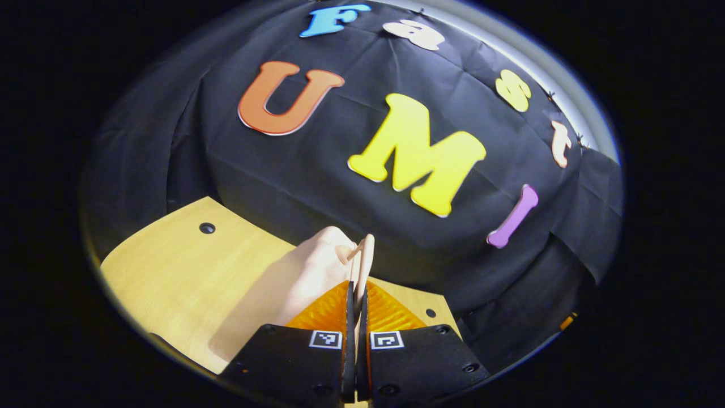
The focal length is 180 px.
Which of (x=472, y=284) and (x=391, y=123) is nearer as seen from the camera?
(x=391, y=123)

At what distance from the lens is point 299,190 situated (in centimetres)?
45.5

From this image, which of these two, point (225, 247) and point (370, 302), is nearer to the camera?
point (370, 302)

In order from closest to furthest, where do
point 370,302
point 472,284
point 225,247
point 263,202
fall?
point 370,302
point 225,247
point 263,202
point 472,284

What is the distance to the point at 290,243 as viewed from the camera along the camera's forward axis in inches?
19.90

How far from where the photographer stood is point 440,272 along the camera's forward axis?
55.5 cm

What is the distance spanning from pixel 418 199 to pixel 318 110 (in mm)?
372

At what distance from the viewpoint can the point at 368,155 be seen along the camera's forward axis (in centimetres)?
42.5

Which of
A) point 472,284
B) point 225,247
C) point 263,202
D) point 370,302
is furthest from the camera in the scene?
point 472,284

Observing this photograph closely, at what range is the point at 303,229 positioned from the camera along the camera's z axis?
0.50 meters

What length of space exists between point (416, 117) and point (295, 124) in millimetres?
309

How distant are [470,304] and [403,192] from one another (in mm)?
751

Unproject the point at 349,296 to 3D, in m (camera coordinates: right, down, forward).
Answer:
(-0.009, 0.071, 0.111)

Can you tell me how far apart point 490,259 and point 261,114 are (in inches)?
37.45

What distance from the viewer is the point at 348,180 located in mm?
445

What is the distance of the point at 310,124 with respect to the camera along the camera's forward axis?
399 millimetres

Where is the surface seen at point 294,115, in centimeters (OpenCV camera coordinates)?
(-17.5, -26.6, 39.0)

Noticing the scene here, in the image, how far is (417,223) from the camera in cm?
47.7

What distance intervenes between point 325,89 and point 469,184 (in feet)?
1.60

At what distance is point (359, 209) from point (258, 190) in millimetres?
299

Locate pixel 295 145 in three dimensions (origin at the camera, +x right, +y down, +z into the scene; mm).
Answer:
(-170, -177, 417)

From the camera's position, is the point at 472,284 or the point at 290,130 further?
the point at 472,284

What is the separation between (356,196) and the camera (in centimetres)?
45.6
